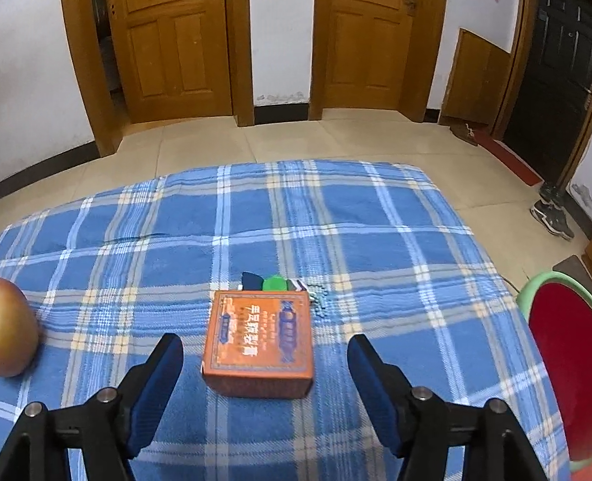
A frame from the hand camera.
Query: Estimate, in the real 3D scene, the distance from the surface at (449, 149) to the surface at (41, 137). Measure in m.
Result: I'd say 2.647 m.
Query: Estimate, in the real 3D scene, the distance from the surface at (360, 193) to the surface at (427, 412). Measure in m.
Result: I'd say 0.221 m.
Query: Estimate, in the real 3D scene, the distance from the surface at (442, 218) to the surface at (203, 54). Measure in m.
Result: I'd say 1.757 m.
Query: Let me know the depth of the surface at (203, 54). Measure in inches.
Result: Estimated at 55.2 in.
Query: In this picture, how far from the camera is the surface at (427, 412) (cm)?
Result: Looks like 6.3 cm.
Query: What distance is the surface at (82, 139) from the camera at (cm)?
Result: The depth is 126.4 cm.
